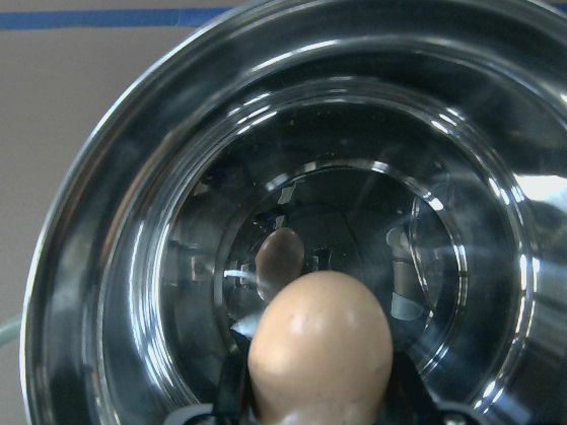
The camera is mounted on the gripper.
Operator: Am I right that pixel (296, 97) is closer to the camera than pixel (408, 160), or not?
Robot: Yep.
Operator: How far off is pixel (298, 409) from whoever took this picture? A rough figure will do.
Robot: As far as I can tell, pixel (298, 409) is 0.14 m from the camera.
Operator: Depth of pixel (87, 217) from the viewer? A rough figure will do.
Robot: The range from the camera to pixel (87, 217) is 0.15 m.
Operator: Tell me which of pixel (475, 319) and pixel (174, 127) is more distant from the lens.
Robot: Between pixel (475, 319) and pixel (174, 127), the more distant from the lens is pixel (475, 319).
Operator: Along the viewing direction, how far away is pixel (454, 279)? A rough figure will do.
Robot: From the lens, pixel (454, 279) is about 0.26 m away.
